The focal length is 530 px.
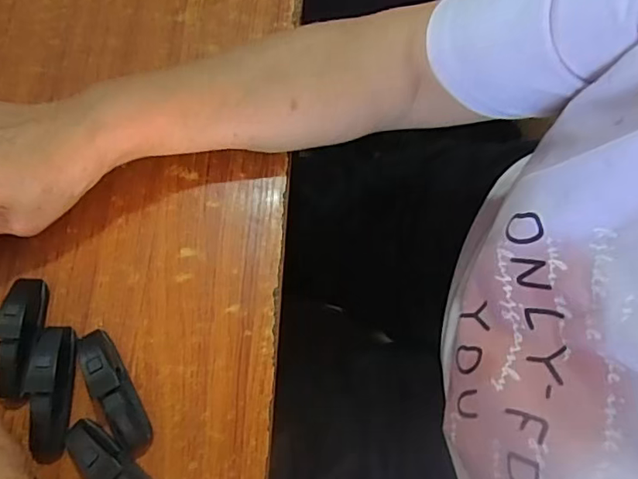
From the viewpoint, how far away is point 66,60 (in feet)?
1.275

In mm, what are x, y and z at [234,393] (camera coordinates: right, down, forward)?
(-52, 94, 312)

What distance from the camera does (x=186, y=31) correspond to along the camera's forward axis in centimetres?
40.2

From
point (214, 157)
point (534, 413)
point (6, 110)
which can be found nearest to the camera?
point (534, 413)

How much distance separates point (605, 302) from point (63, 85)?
37.7 centimetres

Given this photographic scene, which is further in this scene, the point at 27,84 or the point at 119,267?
the point at 27,84

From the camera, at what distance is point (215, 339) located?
32.2 cm

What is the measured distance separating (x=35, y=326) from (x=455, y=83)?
0.292 metres

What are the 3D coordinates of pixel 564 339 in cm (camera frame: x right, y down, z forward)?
(12.4, 5.2, 28.2)

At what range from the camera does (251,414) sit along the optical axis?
30.8 cm

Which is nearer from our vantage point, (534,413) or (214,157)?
(534,413)

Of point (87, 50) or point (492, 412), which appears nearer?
point (492, 412)

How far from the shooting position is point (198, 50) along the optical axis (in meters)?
0.396

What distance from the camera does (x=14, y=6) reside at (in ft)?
1.321

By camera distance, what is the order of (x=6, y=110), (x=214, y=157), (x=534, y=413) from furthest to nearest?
(x=214, y=157)
(x=6, y=110)
(x=534, y=413)

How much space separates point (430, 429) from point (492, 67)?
0.832ft

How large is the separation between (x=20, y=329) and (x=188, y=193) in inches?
5.36

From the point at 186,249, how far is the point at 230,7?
0.200 meters

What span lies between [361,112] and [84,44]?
0.219 meters

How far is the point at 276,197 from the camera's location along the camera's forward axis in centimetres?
35.7

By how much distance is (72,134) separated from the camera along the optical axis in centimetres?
30.0

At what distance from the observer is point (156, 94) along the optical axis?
31.7 cm

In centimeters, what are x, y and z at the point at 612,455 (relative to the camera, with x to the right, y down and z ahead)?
(12.6, 9.4, 23.7)
